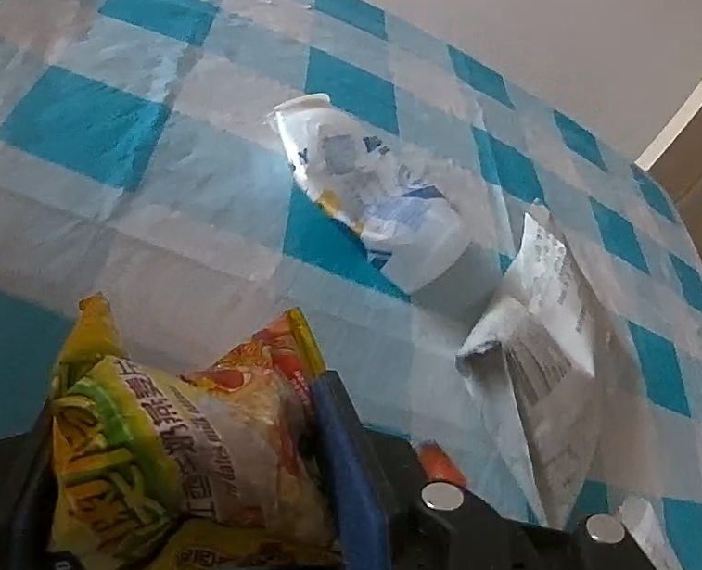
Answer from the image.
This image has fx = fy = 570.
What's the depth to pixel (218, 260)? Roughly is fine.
about 19 cm
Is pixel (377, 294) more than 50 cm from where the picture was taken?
no
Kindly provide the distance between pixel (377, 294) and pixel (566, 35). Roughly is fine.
about 140 cm
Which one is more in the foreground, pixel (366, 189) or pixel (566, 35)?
pixel (366, 189)
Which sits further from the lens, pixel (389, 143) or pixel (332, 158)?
pixel (389, 143)
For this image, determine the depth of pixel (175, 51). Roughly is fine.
about 25 cm
